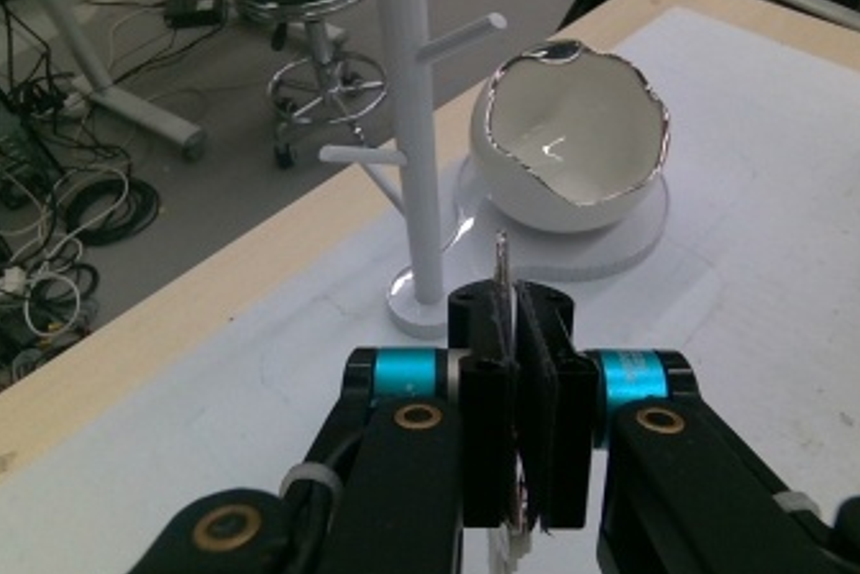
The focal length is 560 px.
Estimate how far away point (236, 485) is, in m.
0.327
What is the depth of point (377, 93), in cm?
154.1
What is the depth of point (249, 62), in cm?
176.3
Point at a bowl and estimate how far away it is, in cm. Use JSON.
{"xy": [566, 134], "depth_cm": 43.3}
